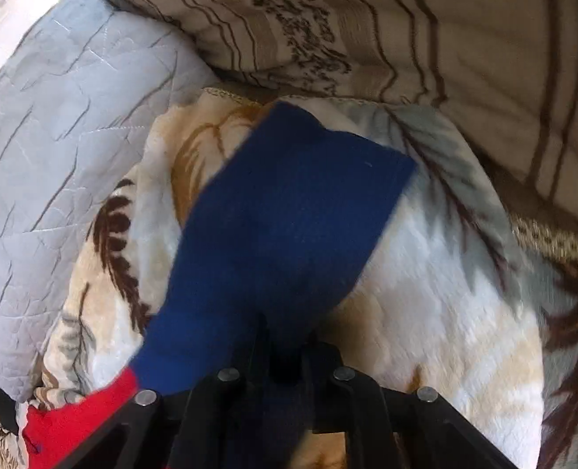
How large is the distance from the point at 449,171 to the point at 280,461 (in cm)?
13.0

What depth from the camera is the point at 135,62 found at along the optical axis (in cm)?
20.4

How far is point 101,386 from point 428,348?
0.709 ft

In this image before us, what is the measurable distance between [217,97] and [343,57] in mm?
116

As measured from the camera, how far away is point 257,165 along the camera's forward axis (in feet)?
0.372

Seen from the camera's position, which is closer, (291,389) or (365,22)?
(291,389)

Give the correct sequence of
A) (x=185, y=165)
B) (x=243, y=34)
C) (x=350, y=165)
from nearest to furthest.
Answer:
(x=350, y=165) < (x=185, y=165) < (x=243, y=34)

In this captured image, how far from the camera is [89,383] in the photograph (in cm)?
15.3

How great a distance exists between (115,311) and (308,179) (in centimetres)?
18.2

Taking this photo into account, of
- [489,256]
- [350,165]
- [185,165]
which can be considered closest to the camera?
[489,256]

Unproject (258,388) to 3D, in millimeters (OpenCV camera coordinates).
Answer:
(-8, 43, 66)

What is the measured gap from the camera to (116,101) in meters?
0.203

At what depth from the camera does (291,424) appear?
80 millimetres

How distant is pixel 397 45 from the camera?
0.113 m

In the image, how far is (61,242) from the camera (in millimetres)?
198

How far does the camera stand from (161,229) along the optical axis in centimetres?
15.5

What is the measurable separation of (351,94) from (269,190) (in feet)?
0.397

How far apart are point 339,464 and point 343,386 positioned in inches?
2.06

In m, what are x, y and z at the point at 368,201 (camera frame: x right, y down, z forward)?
(0.028, -0.012, 0.094)

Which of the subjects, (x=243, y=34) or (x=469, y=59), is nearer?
(x=469, y=59)

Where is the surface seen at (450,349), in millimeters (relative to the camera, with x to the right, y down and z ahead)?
(55, 38, 74)

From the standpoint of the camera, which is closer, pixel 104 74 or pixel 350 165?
pixel 350 165

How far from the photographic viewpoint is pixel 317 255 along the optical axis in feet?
0.311
